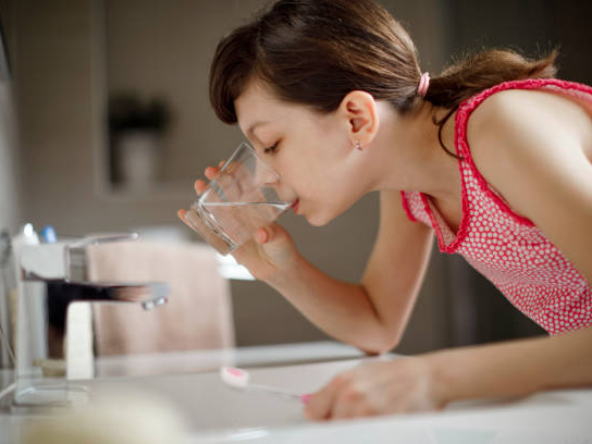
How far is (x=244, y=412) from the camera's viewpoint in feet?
1.69

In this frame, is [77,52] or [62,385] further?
[77,52]

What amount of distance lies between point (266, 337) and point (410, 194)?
154 cm

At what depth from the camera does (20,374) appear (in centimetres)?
66

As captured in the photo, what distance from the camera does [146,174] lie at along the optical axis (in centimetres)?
244

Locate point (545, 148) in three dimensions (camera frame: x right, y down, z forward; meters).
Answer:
(0.24, -0.07, 0.54)

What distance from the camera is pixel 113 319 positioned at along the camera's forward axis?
1.51 metres

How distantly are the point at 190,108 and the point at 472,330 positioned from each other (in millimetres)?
1575

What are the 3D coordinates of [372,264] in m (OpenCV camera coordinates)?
(0.15, 0.08, 1.08)

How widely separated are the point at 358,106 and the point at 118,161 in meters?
1.91

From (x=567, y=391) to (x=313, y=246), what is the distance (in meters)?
2.16

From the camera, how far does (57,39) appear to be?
238 centimetres

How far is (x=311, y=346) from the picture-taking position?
161cm

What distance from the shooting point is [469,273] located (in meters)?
2.44

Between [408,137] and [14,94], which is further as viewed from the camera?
[14,94]

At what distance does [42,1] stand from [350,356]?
7.23 feet

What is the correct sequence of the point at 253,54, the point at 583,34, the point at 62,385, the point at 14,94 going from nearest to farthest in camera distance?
1. the point at 62,385
2. the point at 253,54
3. the point at 583,34
4. the point at 14,94

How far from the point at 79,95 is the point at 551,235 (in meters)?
2.28

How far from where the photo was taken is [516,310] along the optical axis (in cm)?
210

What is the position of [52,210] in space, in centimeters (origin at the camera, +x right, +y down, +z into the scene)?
(-103, -5, 239)

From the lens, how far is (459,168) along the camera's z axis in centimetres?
77

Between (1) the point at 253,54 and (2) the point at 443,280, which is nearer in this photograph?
(1) the point at 253,54

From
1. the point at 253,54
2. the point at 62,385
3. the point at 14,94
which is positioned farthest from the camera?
the point at 14,94
